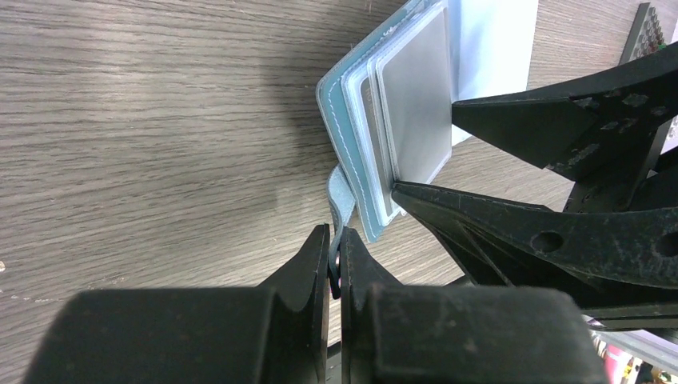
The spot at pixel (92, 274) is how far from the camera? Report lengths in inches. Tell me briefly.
Roughly 5.0 in.
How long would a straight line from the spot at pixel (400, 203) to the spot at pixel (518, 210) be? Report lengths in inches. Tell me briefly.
Roughly 2.3 in in a straight line.
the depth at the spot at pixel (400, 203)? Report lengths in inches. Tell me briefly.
Approximately 6.8 in.
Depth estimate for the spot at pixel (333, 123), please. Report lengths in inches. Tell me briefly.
5.1 in.
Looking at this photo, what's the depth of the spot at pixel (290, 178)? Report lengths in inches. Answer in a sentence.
It's about 6.6 in away.
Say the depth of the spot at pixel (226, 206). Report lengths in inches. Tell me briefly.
Looks like 6.0 in.
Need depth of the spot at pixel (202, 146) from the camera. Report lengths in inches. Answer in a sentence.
The spot at pixel (202, 146) sits about 5.5 in away.
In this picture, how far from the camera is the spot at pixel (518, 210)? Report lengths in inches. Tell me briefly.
About 5.0 in from the camera.
